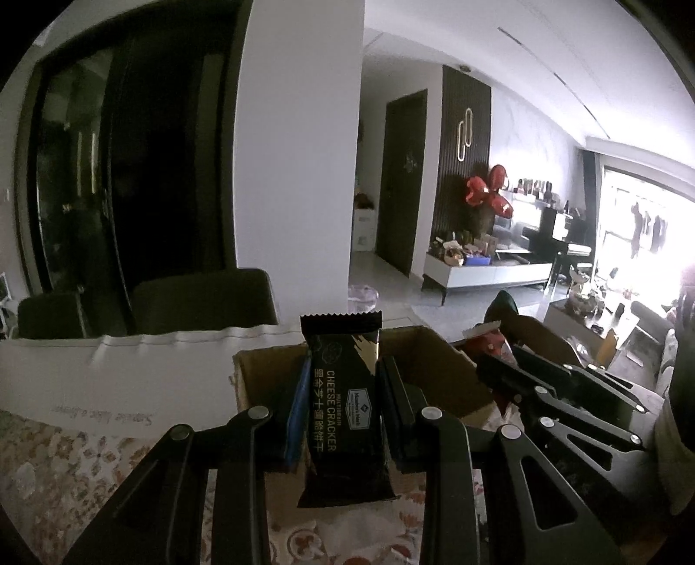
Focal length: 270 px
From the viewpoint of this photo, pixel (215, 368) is 0.44 m away.
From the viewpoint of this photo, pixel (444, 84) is 1.79 m away.
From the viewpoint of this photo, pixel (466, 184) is 2.27 m away.
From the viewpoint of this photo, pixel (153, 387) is 0.37 m away.
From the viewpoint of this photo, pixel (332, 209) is 1.30 m away.
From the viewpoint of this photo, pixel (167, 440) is 0.06 m away.
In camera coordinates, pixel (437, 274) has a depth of 2.34 m.
